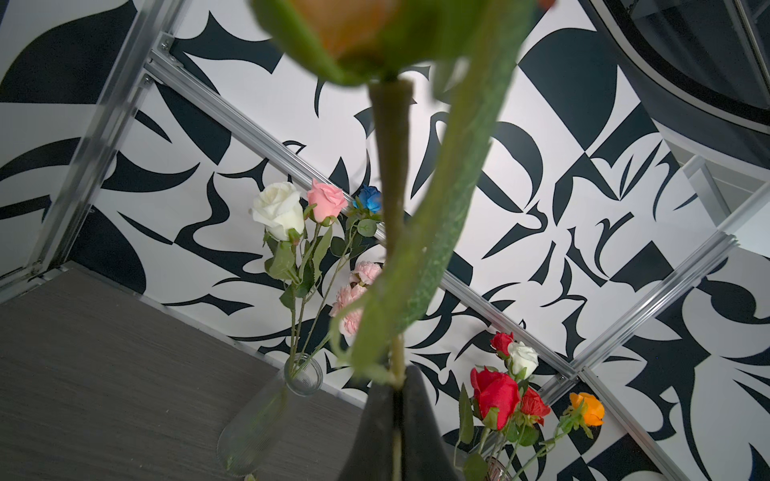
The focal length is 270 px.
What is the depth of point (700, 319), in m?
0.67
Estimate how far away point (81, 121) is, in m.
0.44
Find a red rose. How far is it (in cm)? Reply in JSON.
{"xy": [495, 389], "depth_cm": 31.2}
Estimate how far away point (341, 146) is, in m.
0.53
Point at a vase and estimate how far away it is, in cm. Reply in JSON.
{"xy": [250, 436], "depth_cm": 43.4}
